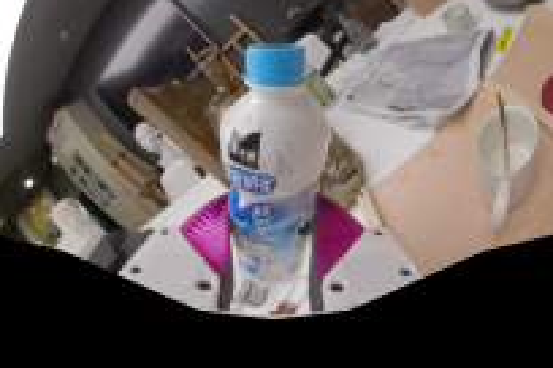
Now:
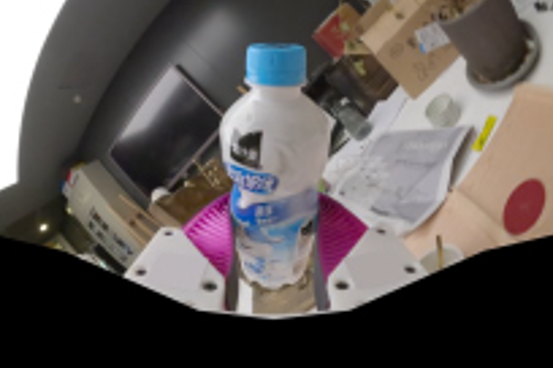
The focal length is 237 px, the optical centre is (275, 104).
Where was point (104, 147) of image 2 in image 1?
[88, 84]
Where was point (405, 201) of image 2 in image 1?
[429, 96]
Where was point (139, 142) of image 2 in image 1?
[125, 76]
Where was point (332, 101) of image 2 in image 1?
[329, 33]
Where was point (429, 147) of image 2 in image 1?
[449, 47]
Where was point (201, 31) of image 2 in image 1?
out of view
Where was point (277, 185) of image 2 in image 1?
moved
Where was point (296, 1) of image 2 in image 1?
out of view
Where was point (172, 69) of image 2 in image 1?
out of view
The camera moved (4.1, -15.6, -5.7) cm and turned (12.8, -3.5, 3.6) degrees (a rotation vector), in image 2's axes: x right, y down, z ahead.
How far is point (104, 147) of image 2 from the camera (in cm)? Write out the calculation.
In image 1: (88, 84)
Lens distortion: too large to triangulate
Depth by eye ≈ 251.5 cm
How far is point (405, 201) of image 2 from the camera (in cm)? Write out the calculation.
In image 1: (429, 96)
Lens distortion: too large to triangulate
Depth by eye ≈ 41.1 cm
